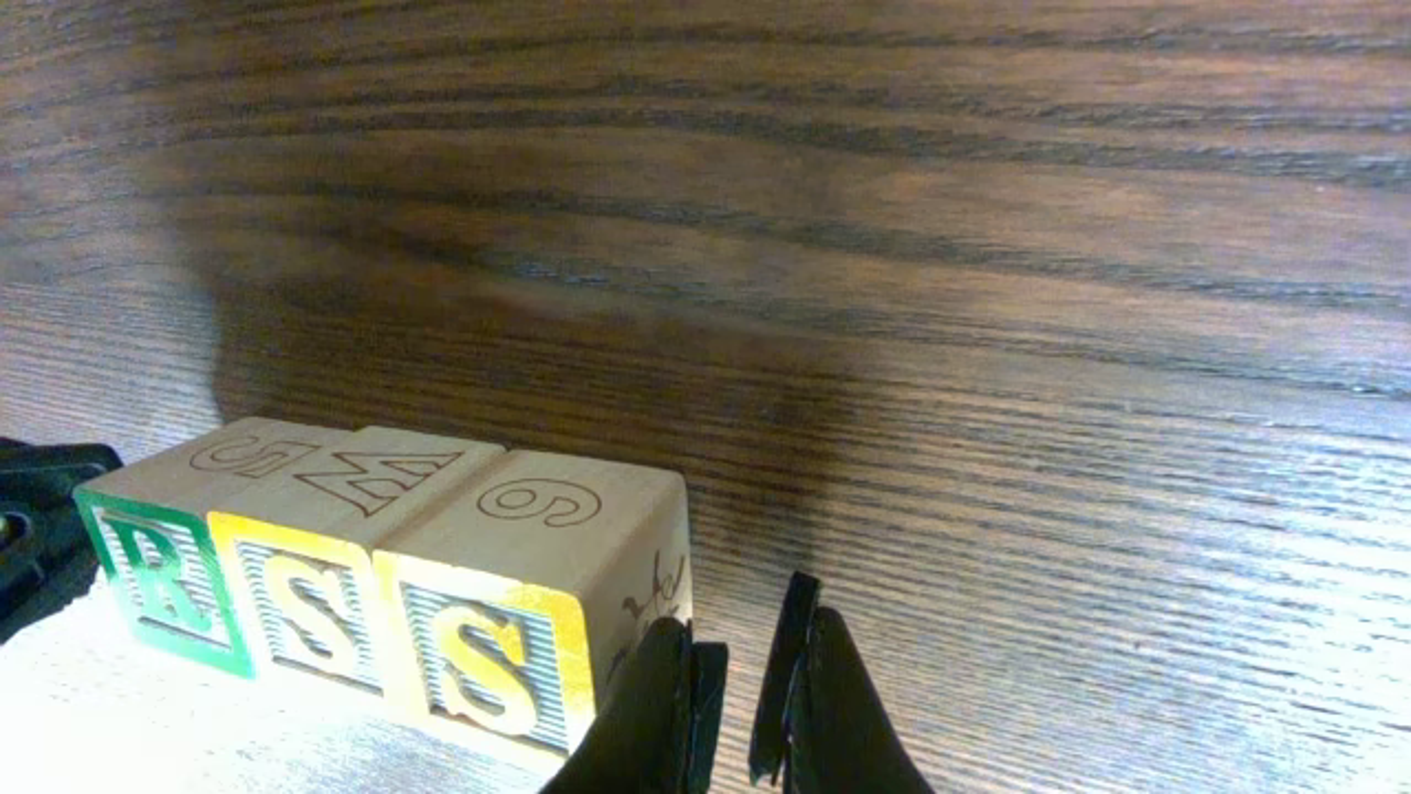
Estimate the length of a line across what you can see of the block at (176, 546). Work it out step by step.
Physical size ≈ 3.6 cm
Opposite edges: (141, 638), (222, 428)
Apparent size = √((222 − 141)² + (638 − 428)²) = 225 px
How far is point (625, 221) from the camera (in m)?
0.094
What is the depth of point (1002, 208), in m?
0.078
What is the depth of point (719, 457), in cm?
10.2
